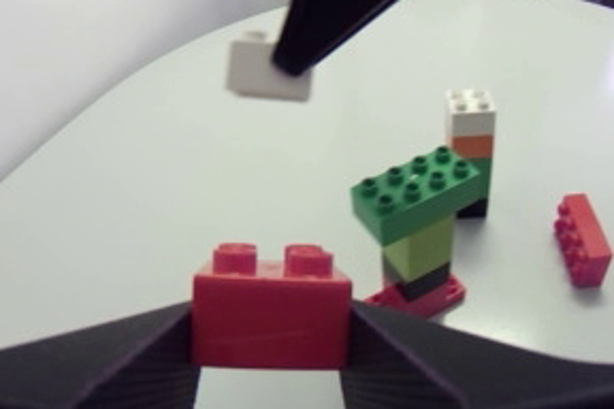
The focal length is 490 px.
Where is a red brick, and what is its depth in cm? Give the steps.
Location: (273, 297)
Opposite edges: (192, 306), (350, 306)
Size in pixels = 350 - 192 = 158 px
Physical size ≈ 3.2 cm
Depth = focal length * physical size / size in pixels = 490 * 3.2 / 158 = 9.9 cm
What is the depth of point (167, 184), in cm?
47.1
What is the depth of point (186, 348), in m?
0.089
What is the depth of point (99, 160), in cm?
53.5
